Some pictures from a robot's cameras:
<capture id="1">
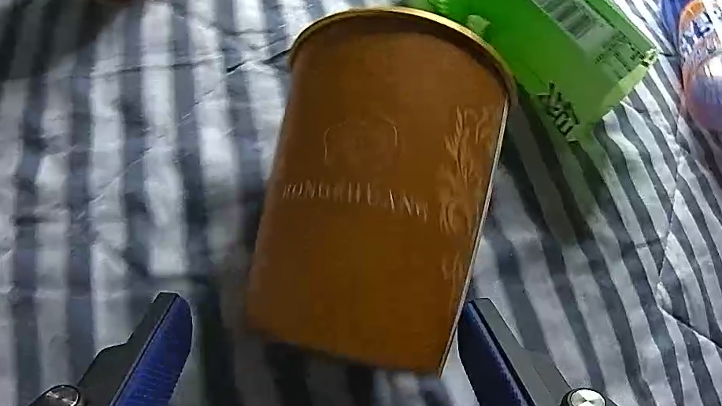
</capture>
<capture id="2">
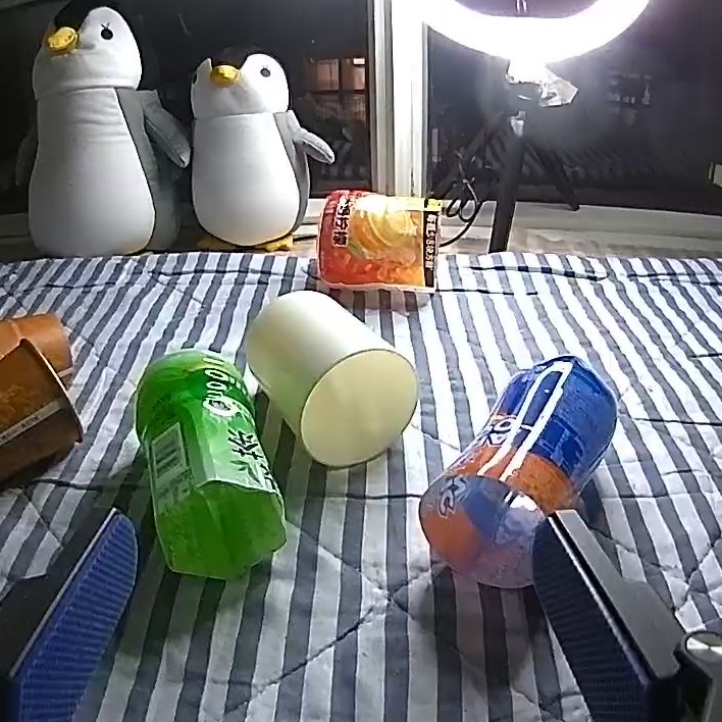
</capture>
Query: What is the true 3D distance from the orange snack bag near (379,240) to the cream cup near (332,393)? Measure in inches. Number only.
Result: 8.2
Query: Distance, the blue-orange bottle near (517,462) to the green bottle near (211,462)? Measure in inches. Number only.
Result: 5.3
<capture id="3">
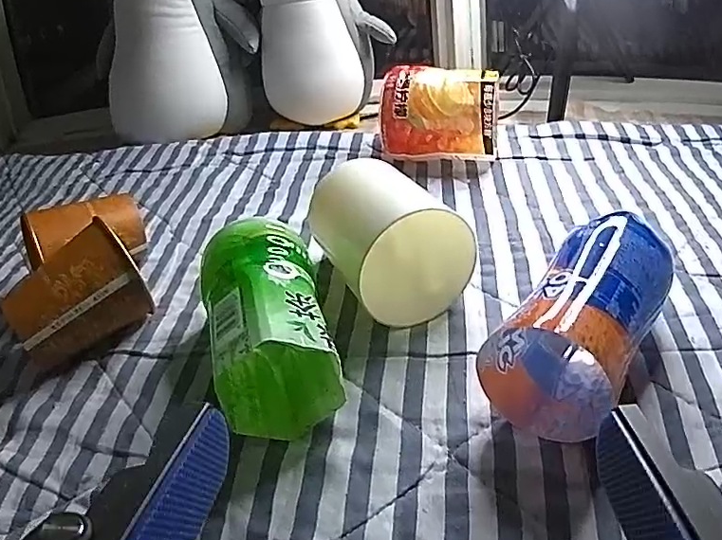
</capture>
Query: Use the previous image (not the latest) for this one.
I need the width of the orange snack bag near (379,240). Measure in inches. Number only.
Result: 4.0
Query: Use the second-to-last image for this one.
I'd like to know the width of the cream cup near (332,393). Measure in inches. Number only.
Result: 2.7
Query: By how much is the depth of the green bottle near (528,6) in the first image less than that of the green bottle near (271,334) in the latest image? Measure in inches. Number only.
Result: 2.7
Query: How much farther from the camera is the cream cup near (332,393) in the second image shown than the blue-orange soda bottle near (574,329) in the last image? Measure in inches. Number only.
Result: 3.7
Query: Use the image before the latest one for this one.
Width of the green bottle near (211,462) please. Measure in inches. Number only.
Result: 2.3
